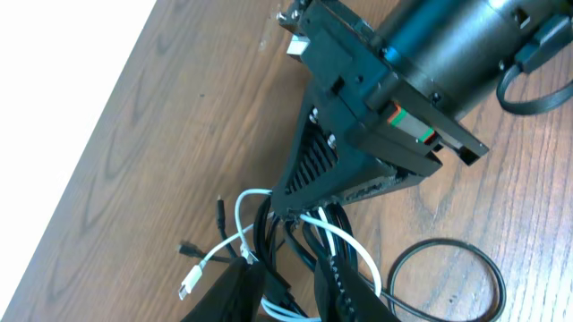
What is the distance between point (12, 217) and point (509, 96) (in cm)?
71.7

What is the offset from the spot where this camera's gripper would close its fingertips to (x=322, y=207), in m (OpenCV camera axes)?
(0.019, -0.009, 0.063)

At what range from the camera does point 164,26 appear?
55.1 centimetres

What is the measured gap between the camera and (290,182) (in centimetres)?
17.1

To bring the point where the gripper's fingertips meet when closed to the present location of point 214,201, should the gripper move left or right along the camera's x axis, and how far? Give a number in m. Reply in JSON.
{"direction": "left", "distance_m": 0.098}

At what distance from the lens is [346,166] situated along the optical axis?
0.426ft

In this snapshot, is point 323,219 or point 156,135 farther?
point 156,135

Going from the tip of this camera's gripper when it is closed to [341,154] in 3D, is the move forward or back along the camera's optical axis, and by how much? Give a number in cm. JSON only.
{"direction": "forward", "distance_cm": 3.5}

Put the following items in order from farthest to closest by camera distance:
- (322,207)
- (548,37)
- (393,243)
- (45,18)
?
(45,18) → (393,243) → (322,207) → (548,37)

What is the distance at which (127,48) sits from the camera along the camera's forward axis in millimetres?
567

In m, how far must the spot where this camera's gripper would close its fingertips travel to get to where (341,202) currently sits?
0.071

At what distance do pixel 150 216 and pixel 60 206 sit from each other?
0.763 feet

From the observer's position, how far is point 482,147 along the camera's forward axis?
0.141 m

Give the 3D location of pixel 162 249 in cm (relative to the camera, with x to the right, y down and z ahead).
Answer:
(-17.4, 11.9, 39.6)

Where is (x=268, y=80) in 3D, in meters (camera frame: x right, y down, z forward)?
(-0.030, -0.114, 0.407)

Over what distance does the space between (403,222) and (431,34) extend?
0.215 meters

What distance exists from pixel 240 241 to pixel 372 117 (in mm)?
280

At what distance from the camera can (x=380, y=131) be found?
0.368 ft

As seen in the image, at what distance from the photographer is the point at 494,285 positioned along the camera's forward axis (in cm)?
24.3

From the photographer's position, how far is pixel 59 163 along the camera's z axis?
0.513 metres

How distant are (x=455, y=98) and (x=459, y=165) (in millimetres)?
190

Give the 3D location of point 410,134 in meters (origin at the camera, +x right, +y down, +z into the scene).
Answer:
(0.050, -0.011, 0.120)

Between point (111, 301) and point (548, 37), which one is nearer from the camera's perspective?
point (548, 37)

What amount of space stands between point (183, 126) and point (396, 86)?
15.71 inches

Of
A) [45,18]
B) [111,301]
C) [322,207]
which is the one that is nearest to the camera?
[322,207]

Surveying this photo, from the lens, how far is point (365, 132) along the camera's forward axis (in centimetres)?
11.2

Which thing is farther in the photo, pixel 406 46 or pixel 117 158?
pixel 117 158
